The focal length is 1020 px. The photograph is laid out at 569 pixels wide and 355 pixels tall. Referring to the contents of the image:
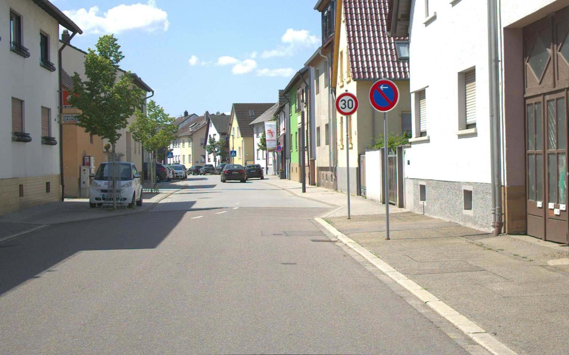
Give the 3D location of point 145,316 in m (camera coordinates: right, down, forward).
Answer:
(-1.35, 1.40, 9.98)

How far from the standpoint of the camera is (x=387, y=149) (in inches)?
1335

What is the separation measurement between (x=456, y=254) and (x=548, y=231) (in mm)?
2012

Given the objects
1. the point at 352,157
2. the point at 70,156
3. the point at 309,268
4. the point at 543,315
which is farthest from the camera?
the point at 352,157

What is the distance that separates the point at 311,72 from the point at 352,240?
44.8 metres

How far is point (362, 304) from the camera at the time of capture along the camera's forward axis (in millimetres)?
10895

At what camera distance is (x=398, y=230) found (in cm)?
2135

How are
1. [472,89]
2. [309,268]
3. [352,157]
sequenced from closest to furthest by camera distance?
[309,268] → [472,89] → [352,157]

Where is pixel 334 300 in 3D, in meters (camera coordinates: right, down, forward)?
(0.57, 1.38, 11.13)

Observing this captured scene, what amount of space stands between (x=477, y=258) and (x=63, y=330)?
25.2ft

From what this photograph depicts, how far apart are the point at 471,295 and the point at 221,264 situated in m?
4.97

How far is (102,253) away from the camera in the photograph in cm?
1721

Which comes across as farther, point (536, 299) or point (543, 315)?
point (536, 299)

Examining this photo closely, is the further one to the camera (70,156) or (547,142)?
(70,156)

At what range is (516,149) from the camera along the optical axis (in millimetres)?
17735

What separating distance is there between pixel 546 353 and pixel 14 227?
1899 cm

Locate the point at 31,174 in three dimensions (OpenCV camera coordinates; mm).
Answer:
(-8072, 32, 32601)

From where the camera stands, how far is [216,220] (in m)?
26.1

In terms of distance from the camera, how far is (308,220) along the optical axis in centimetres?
2632

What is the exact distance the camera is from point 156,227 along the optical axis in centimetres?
2383

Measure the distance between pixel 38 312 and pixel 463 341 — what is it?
4.38 meters

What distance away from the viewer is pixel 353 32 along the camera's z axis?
45636 mm

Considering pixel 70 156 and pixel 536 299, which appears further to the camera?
pixel 70 156
